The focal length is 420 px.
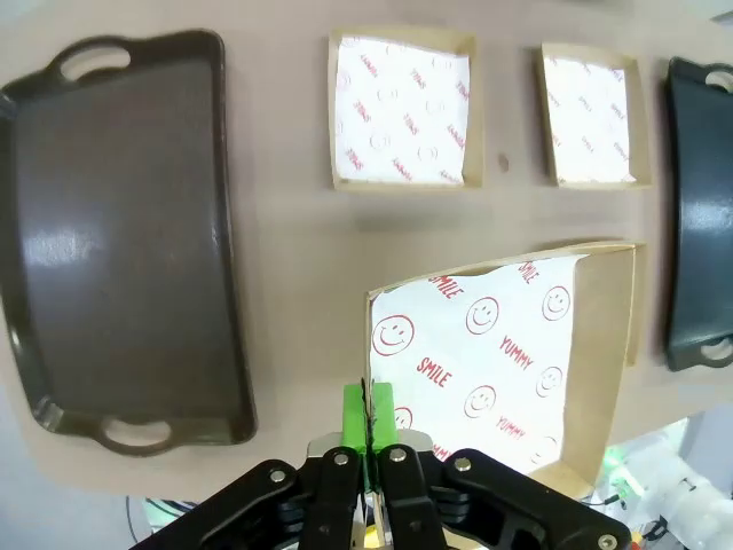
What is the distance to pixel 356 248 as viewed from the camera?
0.376m

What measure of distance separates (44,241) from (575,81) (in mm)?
576

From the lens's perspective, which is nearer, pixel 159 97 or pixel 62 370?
pixel 159 97

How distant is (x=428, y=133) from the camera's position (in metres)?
0.360

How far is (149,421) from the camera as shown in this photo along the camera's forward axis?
38.9cm

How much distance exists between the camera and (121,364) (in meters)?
0.374

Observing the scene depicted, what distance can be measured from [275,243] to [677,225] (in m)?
0.456

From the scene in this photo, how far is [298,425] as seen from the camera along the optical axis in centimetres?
40.6

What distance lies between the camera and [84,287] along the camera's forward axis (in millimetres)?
354

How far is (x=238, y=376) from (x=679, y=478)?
0.747 meters

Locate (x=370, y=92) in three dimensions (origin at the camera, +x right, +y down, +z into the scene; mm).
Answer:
(4, -169, 347)

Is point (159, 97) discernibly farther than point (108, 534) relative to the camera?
No

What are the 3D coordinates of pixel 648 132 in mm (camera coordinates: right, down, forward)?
(325, -170, 377)

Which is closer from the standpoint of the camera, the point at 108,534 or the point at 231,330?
the point at 231,330

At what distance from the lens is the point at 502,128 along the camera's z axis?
366mm

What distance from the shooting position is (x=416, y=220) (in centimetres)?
37.6

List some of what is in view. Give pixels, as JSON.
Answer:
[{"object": "cardboard box", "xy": [614, 331]}, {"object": "printed paper", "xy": [493, 345]}]

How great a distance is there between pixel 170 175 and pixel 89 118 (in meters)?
0.115
